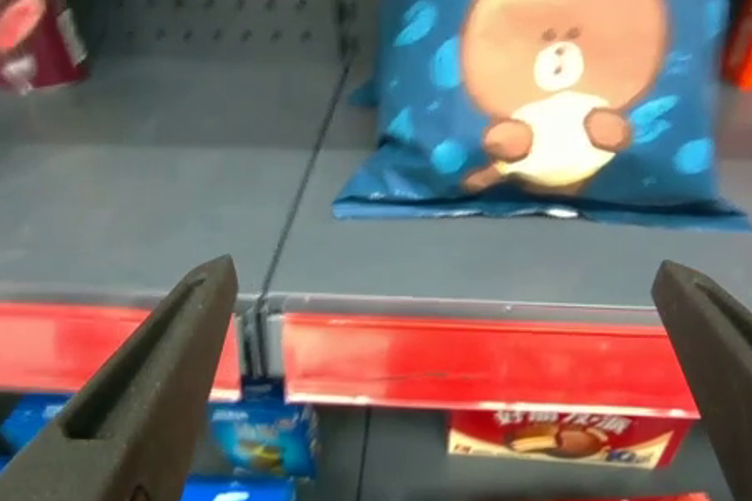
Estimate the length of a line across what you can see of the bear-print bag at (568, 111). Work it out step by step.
Real size ≈ 17.0 cm
Opposite edges: (378, 111), (714, 111)
Size in the image = 714 − 378 = 336 px
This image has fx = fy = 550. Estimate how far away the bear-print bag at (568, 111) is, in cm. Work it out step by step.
Depth = focal length × real size / size in the image = 550 × 17.0 / 336 = 27.8 cm
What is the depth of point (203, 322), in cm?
10.0
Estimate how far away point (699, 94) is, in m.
0.269
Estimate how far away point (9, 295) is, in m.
0.248
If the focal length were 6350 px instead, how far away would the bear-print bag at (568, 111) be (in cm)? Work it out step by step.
Depth = focal length × real size / size in the image = 6350 × 17.0 / 336 = 321.3 cm
